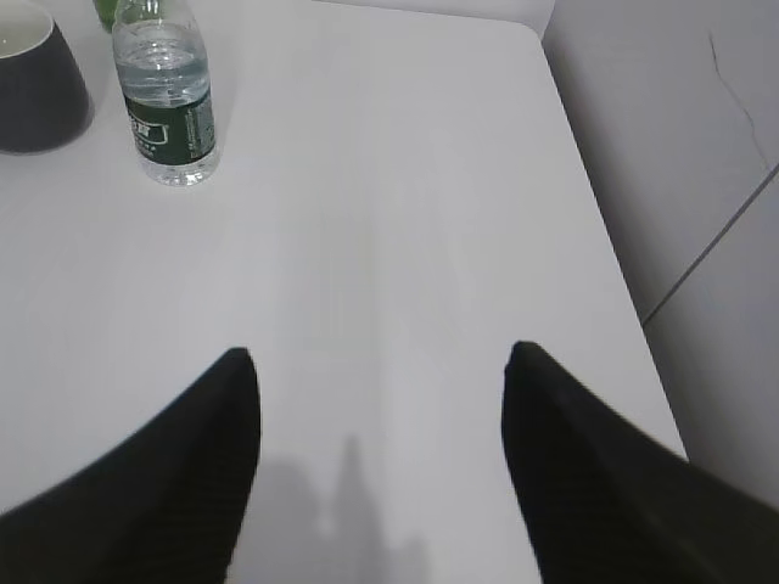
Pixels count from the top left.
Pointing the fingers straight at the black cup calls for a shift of 23.1 cm to the left and 0.9 cm up.
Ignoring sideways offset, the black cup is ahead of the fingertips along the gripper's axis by 33.8 cm.
